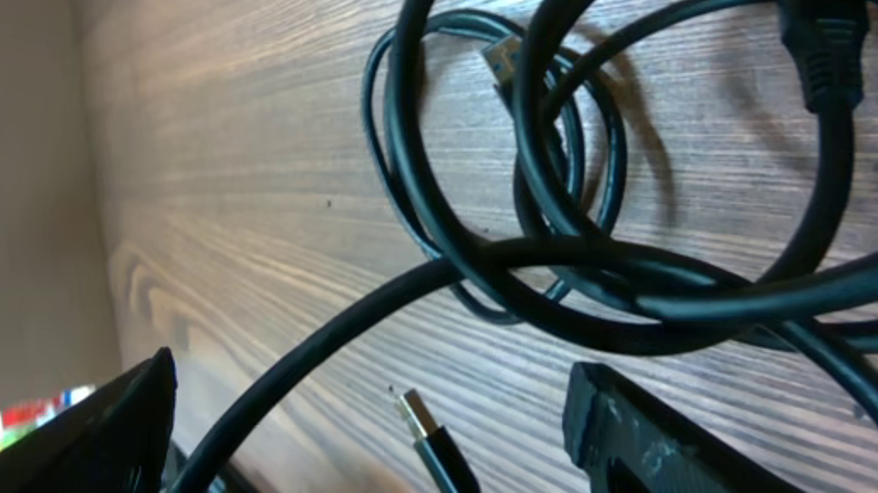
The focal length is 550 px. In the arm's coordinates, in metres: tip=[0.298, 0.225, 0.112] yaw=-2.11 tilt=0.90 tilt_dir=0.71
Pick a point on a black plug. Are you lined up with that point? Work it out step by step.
Black plug: at (822, 9)
Where the gripper would land if lowered vertically: (680, 252)
Offset right in the image ≈ 0.033 m
Offset up in the image ≈ 0.069 m
Image right, in the arm's axes = (cos(yaw), sin(yaw)) = (cos(-2.11), sin(-2.11)) = (-0.513, -0.858)
Image up, in the arm's axes = (-sin(yaw), cos(yaw)) = (0.858, -0.513)
Move = offset right * image right + offset up * image up = 0.033 * (-0.513, -0.858) + 0.069 * (0.858, -0.513) = (0.042, -0.064) m
Target = tip + move = (0.298, 0.225) + (0.042, -0.064) = (0.340, 0.161) m
Length of the move = sqrt(0.042^2 + (-0.064)^2) = 0.077 m
Lined up (within 0.02 m)? 0.077 >= 0.02, so no
